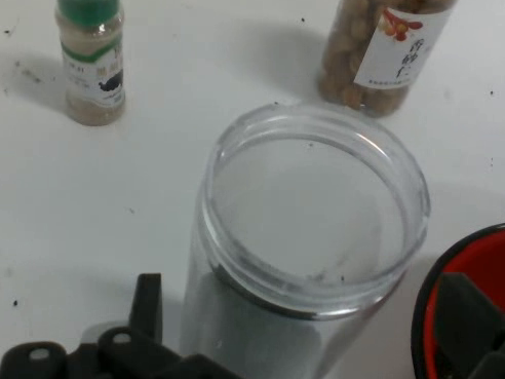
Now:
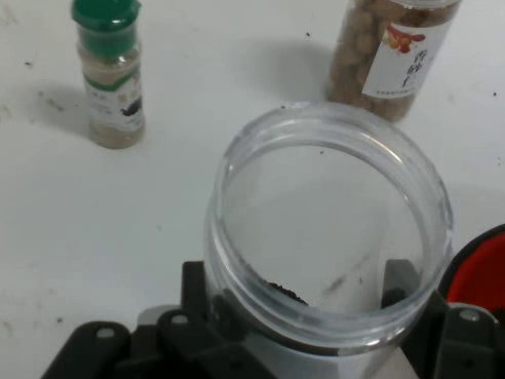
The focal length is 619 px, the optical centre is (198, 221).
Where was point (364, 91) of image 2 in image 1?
[356, 81]
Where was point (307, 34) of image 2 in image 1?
[302, 19]
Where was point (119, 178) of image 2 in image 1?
[94, 156]
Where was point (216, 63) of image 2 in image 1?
[204, 43]
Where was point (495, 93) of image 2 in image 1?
[492, 92]
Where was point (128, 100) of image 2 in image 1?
[108, 73]
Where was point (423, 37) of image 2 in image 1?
[420, 25]
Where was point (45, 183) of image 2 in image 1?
[15, 157]
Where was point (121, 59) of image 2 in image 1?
[101, 28]
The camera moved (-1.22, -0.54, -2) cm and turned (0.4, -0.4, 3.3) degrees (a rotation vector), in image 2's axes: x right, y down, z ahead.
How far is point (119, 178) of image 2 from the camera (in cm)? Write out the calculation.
Match in image 1: (94, 156)
Lens distortion: small
Corrected for the turn = (94, 156) rotated by (-0.4, 0.4, -3.3) degrees = (95, 166)
Shift in x = 95 - 119 = -24 px
Pixels from centre = 95 - 198 = -103 px
Depth = (focal length * move right - pixels from centre * move ahead) / shift = (619 * (-1.22) - (-103) * (-2)) / (-24) = (-755.18 - 206) / (-24) = -961.18 / (-24) = 40.0 cm
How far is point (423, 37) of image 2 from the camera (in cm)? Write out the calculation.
Match in image 1: (420, 25)
Lens distortion: small
Corrected for the turn = (420, 25) rotated by (-0.4, 0.4, -3.3) degrees = (413, 17)
Shift in y = 17 - 37 = -20 px
Pixels from centre = 17 - 221 = -204 px
Depth = (focal length * move down - pixels from centre * move ahead) / shift = (619 * (-0.54) - (-204) * (-2)) / (-20) = (-334.26 - 408) / (-20) = -742.26 / (-20) = 37.1 cm
